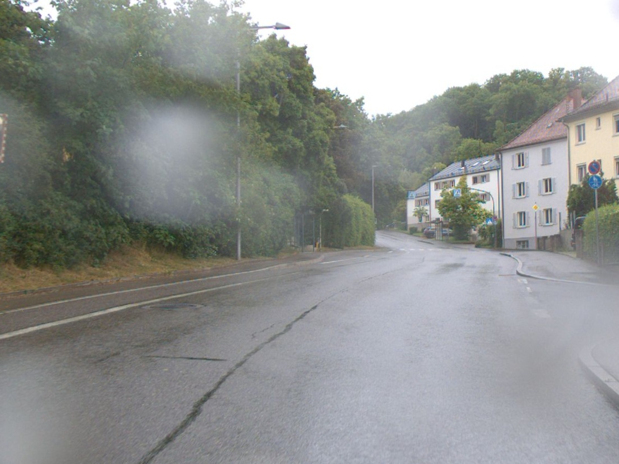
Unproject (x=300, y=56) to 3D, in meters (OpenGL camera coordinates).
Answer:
(-0.46, 8.12, -43.72)

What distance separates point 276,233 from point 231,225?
3957 mm

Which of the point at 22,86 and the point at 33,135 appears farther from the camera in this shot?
the point at 22,86

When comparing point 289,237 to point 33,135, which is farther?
point 289,237

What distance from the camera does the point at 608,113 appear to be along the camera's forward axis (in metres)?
59.5

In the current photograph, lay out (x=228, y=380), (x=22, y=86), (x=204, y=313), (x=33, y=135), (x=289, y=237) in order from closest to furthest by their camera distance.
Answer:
(x=228, y=380) → (x=204, y=313) → (x=33, y=135) → (x=22, y=86) → (x=289, y=237)

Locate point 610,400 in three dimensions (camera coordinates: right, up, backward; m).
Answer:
(2.60, -1.39, -7.63)

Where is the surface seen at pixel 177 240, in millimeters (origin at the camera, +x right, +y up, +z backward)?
(-4110, -248, -28642)

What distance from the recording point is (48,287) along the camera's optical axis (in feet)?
62.7

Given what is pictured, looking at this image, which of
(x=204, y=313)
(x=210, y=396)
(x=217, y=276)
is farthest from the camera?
(x=217, y=276)

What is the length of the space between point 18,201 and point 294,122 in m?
25.1

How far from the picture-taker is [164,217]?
27.5m

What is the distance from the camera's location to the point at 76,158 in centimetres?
2163

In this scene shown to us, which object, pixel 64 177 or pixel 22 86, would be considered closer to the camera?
pixel 22 86

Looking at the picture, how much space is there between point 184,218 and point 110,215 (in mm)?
5539

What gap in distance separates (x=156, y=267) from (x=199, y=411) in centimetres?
1890

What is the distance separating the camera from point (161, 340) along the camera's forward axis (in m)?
11.4

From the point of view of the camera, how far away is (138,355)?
10.3 m

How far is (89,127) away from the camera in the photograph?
21.5 metres

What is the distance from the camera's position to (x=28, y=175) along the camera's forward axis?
2039 cm

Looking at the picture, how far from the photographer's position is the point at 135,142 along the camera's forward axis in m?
23.6

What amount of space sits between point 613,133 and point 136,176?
145 feet

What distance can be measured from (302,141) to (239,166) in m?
14.1
